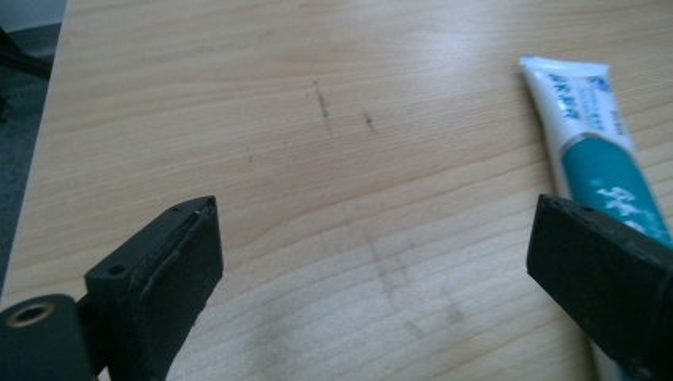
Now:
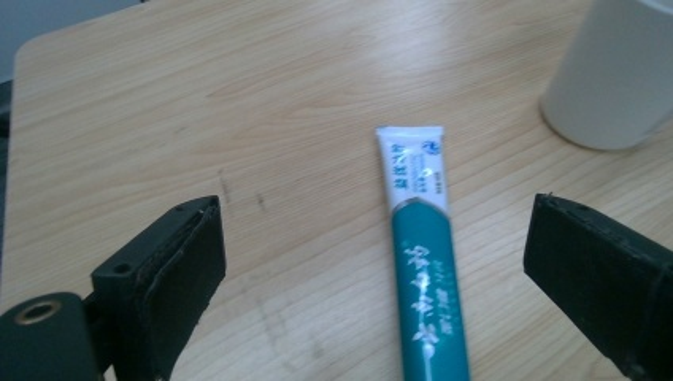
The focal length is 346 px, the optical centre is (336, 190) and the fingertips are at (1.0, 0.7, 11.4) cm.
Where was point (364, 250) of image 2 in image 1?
[510, 194]
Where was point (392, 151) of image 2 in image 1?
[551, 80]
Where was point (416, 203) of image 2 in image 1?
[595, 138]
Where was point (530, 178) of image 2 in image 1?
out of view
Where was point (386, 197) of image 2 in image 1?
[544, 133]
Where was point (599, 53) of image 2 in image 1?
out of view
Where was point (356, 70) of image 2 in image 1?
[481, 2]
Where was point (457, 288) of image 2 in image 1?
out of view
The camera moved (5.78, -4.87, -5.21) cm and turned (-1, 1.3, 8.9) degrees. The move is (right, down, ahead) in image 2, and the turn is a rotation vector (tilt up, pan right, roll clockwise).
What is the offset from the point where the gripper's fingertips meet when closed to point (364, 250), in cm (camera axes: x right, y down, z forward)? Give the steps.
In image 1: (510, 194)
Lens distortion: small
Without the rotation = (510, 194) rotated by (1, -1.3, -8.9) degrees = (498, 162)
Disparity in x = 498 - 364 = 134 px
Pixels from centre = 498 - 336 = 162 px
Depth = (focal length × move right - pixels from centre × move ahead) / disparity = (346 × 5.78 - 162 × (-5.21)) / 134 = (1999.88 - (-844.02)) / 134 = 2843.9 / 134 = 21.2 cm
Right of the camera = (x - centre x) × depth / focal length = (364 - 336) × 21.2 / 346 = 1.7 cm
Down from the camera = (y - centre y) × depth / focal length = (250 - 190) × 21.2 / 346 = 3.7 cm
From the fingertips = (right, down, depth) - fingertips = (1.7, 3.7, 21.2) - (1.0, 0.7, 11.4) = (0.7, 3.0, 9.8) cm
Between the fingers? no
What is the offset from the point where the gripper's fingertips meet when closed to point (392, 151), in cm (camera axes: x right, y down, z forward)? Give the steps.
In image 1: (551, 80)
Lens distortion: small
Without the rotation = (551, 80) rotated by (1, -1.3, -8.9) degrees = (522, 44)
Disparity in x = 522 - 392 = 130 px
Pixels from centre = 522 - 336 = 186 px
Depth = (focal length × move right - pixels from centre × move ahead) / disparity = (346 × 5.78 - 186 × (-5.21)) / 130 = (1999.88 - (-969.06)) / 130 = 2968.94 / 130 = 22.8 cm
Right of the camera = (x - centre x) × depth / focal length = (392 - 336) × 22.8 / 346 = 3.7 cm
Down from the camera = (y - centre y) × depth / focal length = (151 - 190) × 22.8 / 346 = -2.6 cm
From the fingertips = (right, down, depth) - fingertips = (3.7, -2.6, 22.8) - (1.0, 0.7, 11.4) = (2.7, -3.3, 11.4) cm
Between the fingers? no
